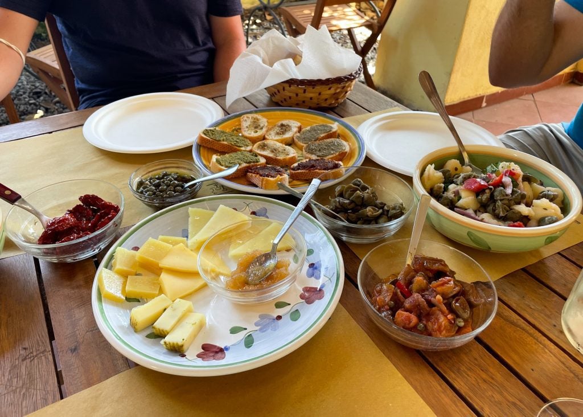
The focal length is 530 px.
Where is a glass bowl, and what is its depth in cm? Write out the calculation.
Pixel: (396, 262)
Edge pixels: (359, 267), (495, 313)
Apparent size = √((495 - 359)² + (313 - 267)²) = 144 px
True size ≈ 15.6 cm
Depth = focal length · true size / apparent size = 530 · 15.6 / 144 = 57.4 cm
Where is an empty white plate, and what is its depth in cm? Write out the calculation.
Pixel: (415, 137)
Edge pixels: (365, 142), (499, 139)
Apparent size = √((499 - 365)² + (142 - 139)²) = 134 px
True size ≈ 21.2 cm
Depth = focal length · true size / apparent size = 530 · 21.2 / 134 = 83.9 cm
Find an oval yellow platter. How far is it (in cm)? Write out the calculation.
Pixel: (274, 119)
Edge pixels: (192, 154), (358, 133)
Apparent size = √((358 - 192)² + (154 - 133)²) = 167 px
True size ≈ 26.2 cm
Depth = focal length · true size / apparent size = 530 · 26.2 / 167 = 83.1 cm
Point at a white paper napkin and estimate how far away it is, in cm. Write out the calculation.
Pixel: (282, 64)
Edge pixels: (229, 74), (352, 50)
Apparent size = √((352 - 229)² + (74 - 50)²) = 125 px
True size ≈ 21.4 cm
Depth = focal length · true size / apparent size = 530 · 21.4 / 125 = 90.7 cm
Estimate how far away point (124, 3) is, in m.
0.981
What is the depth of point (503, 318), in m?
0.562
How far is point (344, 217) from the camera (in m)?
0.638
